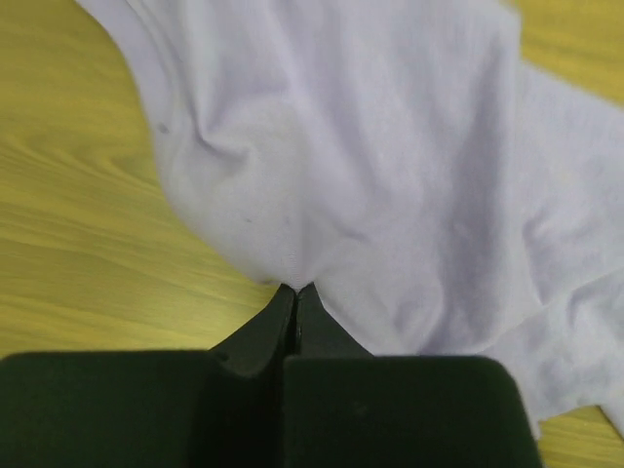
Is the cloth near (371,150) on the left or right of the gripper as seen in the photo?
Options: right | left
right
